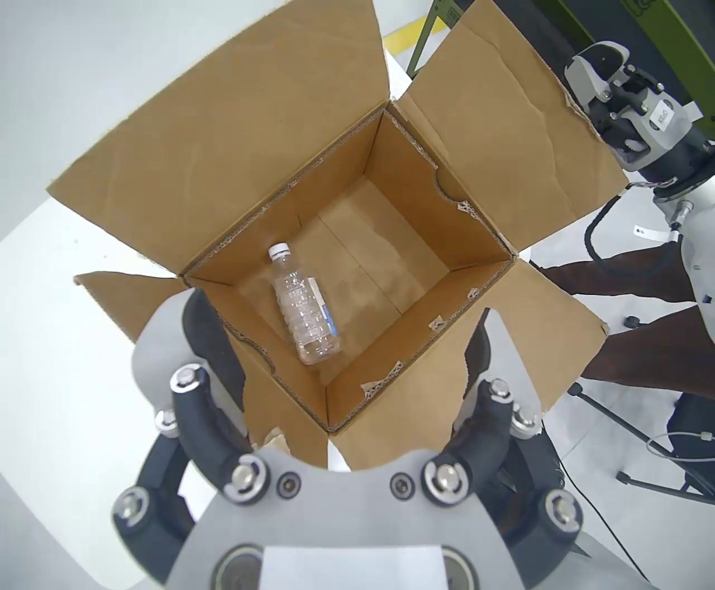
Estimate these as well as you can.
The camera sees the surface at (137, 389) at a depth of 0.410 m.
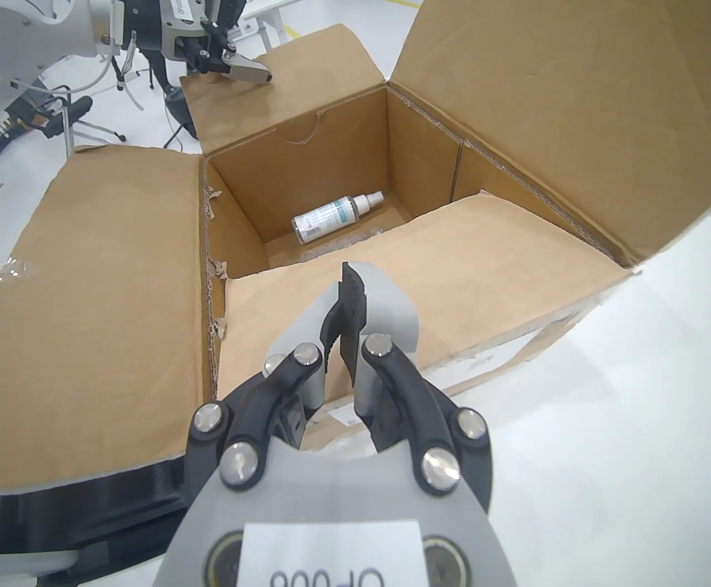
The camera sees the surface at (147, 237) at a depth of 0.197 m.
